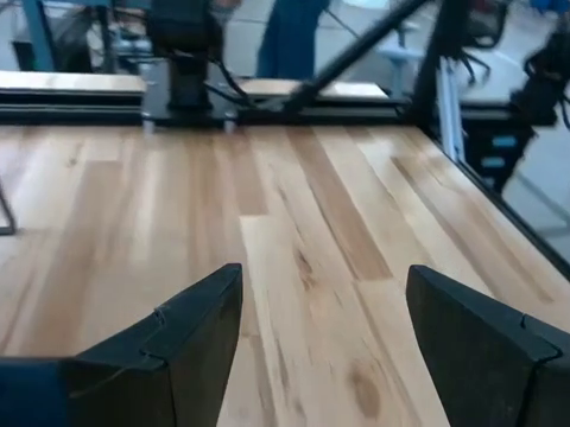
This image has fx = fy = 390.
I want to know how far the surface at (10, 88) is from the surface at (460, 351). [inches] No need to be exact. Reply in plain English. The segment joining the surface at (10, 88) and the surface at (460, 351) has a length of 26 in.
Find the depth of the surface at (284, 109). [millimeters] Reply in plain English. The camera is separated from the surface at (284, 109) by 566 mm.
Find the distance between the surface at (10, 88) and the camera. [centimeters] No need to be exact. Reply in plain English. Measured from the camera, the surface at (10, 88) is 54 cm away.
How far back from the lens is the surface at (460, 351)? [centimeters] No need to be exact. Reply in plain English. Looking through the camera, the surface at (460, 351) is about 8 cm away.
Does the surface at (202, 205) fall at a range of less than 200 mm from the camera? no
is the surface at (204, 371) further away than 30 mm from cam yes
